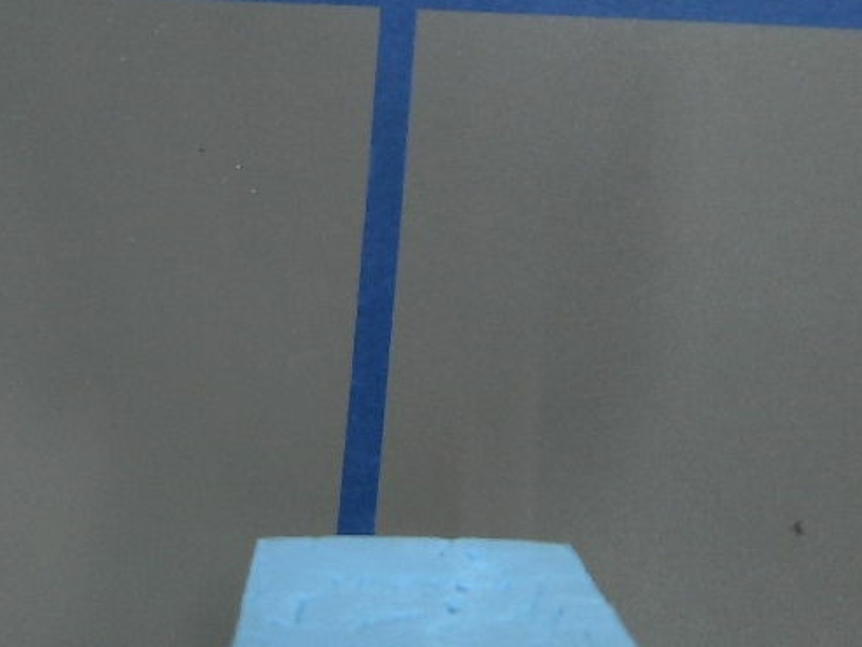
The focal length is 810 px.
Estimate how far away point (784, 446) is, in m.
0.208
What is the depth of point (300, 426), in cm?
21.8
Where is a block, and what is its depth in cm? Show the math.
Pixel: (335, 605)
Edge pixels: (242, 605), (608, 605)
Size in pixels = 608 - 242 = 366 px
Real size ≈ 6.5 cm
Depth = focal length × real size / size in pixels = 810 × 6.5 / 366 = 14.4 cm
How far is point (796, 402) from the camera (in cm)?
20.8
